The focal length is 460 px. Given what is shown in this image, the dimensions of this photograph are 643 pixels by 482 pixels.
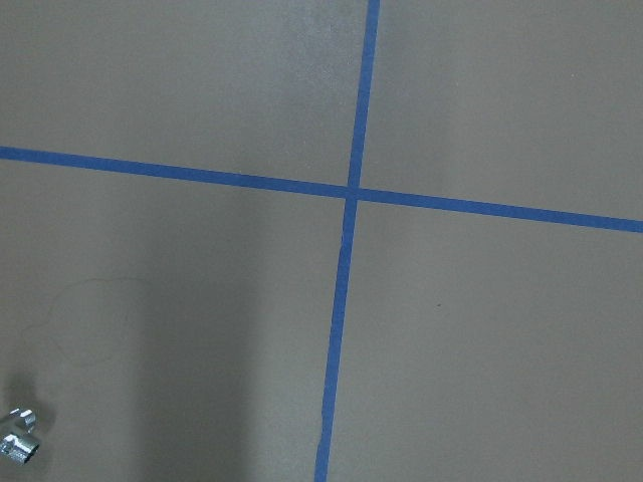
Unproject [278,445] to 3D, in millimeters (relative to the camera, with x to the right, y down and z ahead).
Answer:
(-34, 166, 373)

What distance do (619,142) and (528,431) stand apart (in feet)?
0.843

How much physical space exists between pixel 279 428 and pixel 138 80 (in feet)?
1.008

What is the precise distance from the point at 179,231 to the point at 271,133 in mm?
111

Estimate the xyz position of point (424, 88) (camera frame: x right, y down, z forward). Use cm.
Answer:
(8.7, -12.7, 39.2)

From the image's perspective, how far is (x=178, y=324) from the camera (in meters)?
0.374

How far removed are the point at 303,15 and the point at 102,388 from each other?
0.348 m

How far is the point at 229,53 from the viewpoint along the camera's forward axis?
15.24 inches

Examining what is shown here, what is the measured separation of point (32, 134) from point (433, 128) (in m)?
0.331

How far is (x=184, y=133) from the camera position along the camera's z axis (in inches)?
15.06

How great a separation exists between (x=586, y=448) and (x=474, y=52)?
345 mm

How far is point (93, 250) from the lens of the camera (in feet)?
1.230

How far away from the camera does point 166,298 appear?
1.231 ft

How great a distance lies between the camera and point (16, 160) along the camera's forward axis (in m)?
0.376

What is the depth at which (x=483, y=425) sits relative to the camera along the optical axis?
0.380 meters

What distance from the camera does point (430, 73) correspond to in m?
0.393

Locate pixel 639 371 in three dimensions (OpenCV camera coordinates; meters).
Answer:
(0.267, 0.111, 0.388)

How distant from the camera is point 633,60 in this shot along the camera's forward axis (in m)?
0.401
